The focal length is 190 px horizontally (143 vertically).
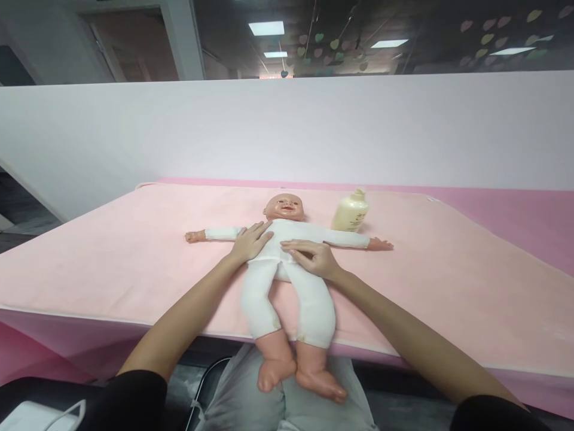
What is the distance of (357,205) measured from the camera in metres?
0.488

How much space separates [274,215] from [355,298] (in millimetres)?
284

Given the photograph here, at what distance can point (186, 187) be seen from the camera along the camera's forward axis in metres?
0.776

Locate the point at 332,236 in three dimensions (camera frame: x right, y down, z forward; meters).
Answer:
(0.110, 0.070, 0.482)

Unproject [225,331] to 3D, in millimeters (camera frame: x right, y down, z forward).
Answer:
(-100, 247, 289)

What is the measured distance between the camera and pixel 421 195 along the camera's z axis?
0.851 meters

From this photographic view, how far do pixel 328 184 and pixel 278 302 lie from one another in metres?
0.745

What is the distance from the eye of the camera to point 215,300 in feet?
1.006

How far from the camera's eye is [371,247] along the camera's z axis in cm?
49.5

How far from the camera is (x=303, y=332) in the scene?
26.4 cm

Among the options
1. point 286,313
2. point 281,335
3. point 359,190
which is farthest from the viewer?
point 359,190

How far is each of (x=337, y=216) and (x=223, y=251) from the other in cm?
32.2

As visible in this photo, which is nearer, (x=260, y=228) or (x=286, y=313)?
(x=286, y=313)

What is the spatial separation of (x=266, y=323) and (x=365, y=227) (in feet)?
1.417

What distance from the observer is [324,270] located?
330 millimetres

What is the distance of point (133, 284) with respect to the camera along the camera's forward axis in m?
0.339

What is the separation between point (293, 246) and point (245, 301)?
0.492 feet

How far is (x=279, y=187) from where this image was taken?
33.06 inches

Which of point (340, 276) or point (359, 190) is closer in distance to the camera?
point (340, 276)

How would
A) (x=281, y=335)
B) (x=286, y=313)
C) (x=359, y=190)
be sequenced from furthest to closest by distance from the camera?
(x=359, y=190) > (x=286, y=313) > (x=281, y=335)

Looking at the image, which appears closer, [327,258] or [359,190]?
[327,258]

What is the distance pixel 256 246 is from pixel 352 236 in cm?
24.4

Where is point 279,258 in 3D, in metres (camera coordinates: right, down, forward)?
(-0.016, 0.111, 0.371)
